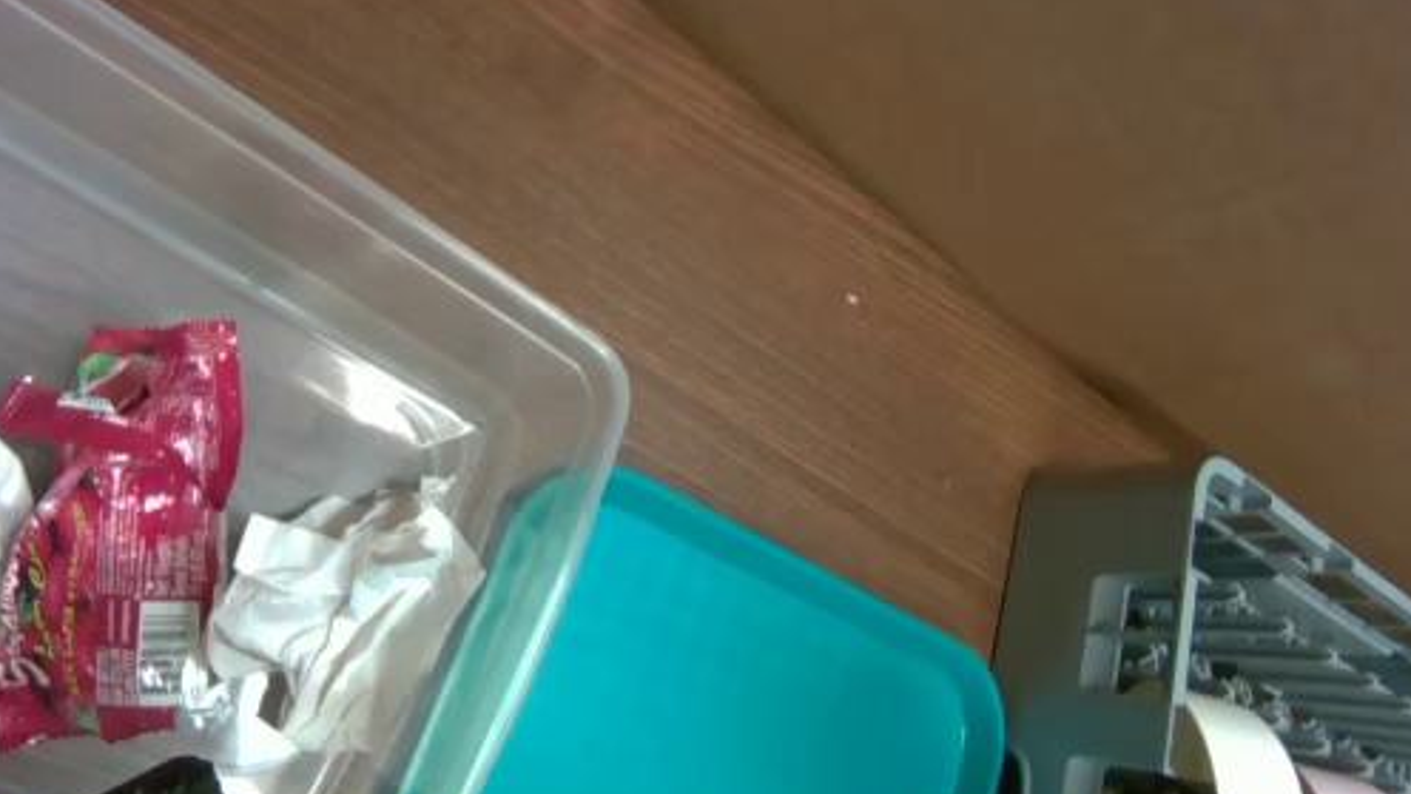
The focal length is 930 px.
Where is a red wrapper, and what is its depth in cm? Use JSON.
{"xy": [115, 573], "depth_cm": 28.6}
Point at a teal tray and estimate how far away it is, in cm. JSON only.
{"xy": [760, 724], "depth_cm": 43.0}
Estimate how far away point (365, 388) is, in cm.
35.6
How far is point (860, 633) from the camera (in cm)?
46.6
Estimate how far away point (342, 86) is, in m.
0.366
